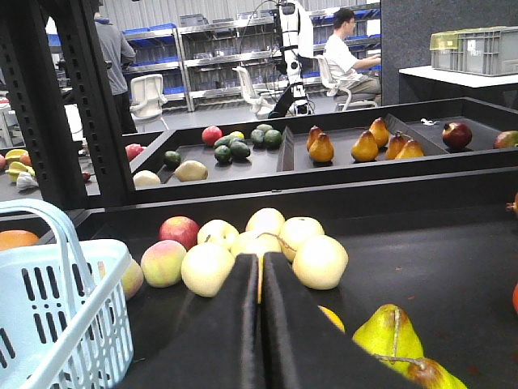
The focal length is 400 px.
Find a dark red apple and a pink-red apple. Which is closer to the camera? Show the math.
Dark red apple: at (457, 134), depth ≈ 114.1 cm
Pink-red apple: at (211, 134), depth ≈ 154.3 cm
Compare the depths: 114.1 < 154.3
Closer to the camera: dark red apple
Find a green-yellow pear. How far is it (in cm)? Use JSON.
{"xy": [387, 334], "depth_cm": 40.9}
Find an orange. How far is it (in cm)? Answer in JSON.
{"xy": [20, 241], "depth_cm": 74.1}
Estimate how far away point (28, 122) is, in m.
0.835
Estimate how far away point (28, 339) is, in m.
0.531
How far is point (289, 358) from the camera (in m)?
0.068
